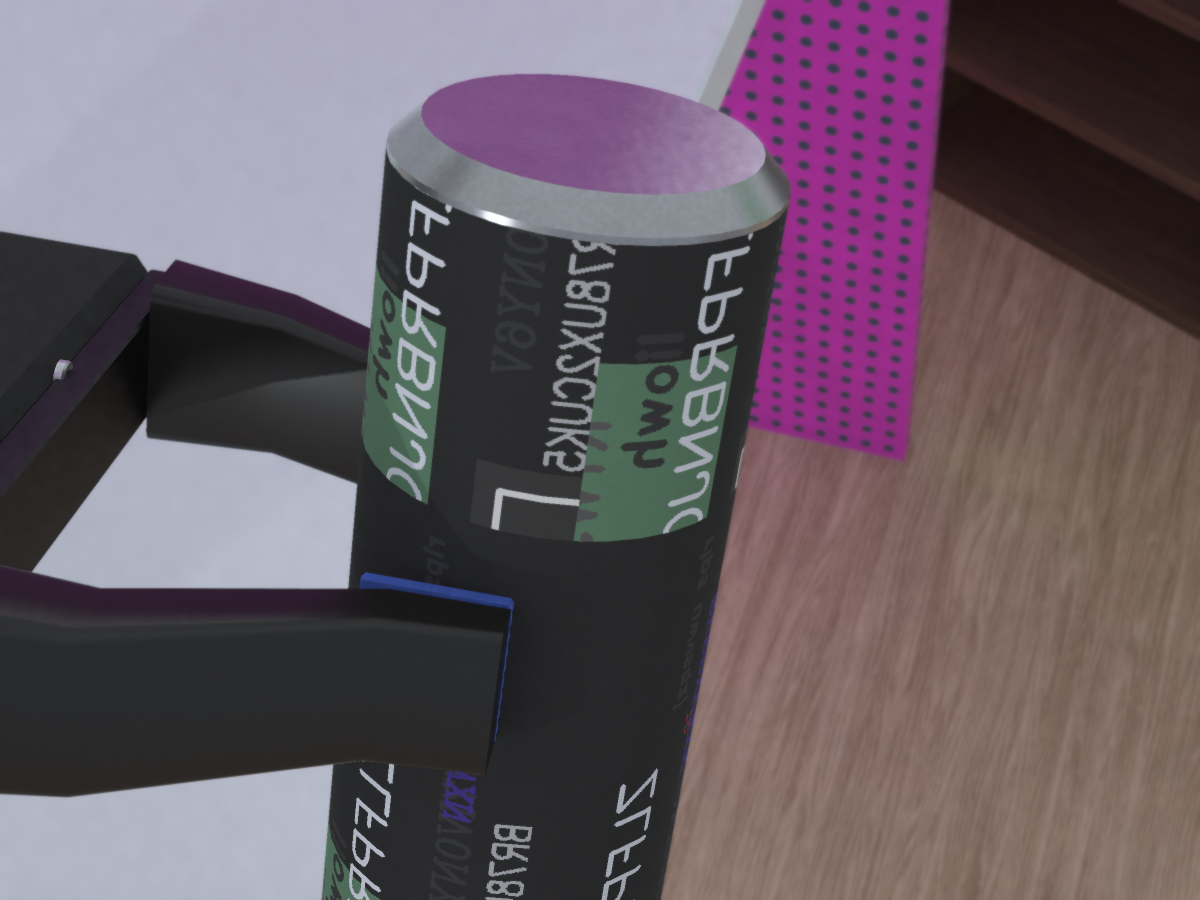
- Give me the range from the camera to the can at (557,464).
A: 37.8 centimetres B: 25.5 centimetres
- B
- Give me the range from the camera to the surface at (372,198).
A: 34.9 centimetres B: 69.4 centimetres C: 273.5 centimetres D: 137.8 centimetres
- B
- Give me the range from the camera to the surface at (351,398).
A: 13.6 centimetres B: 32.6 centimetres C: 21.0 centimetres
- B
- Give me the range from the camera to the surface at (527,644).
A: 15.2 centimetres B: 26.8 centimetres
- B
- Give me the range from the camera to the surface at (671,250).
A: 24.4 centimetres B: 14.0 centimetres C: 8.0 centimetres
- A
